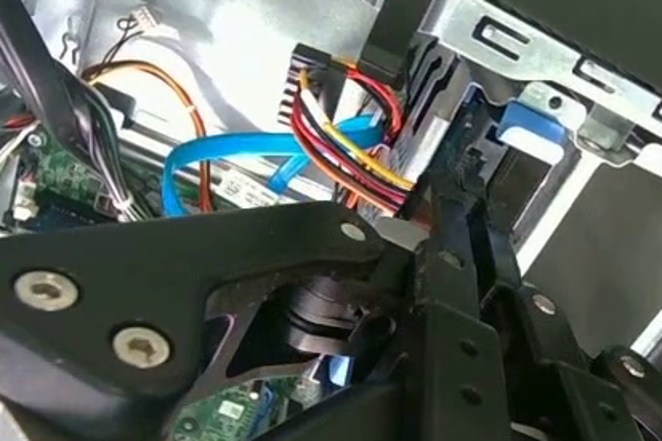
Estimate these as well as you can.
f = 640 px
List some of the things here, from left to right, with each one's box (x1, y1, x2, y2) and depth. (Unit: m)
- green circuit board: [30, 135, 197, 218], 0.307 m
- blue flat cable: [160, 115, 383, 216], 0.218 m
- multicolored wire bundle: [292, 69, 414, 215], 0.157 m

